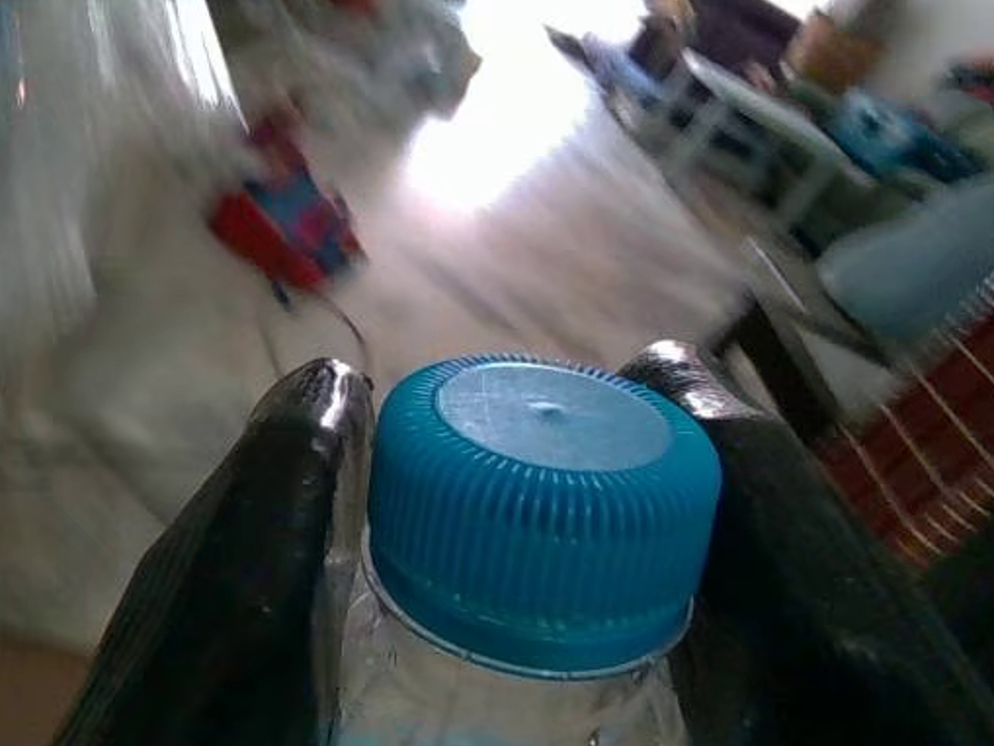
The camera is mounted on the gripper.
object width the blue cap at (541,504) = 3 centimetres
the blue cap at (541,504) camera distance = 6 centimetres
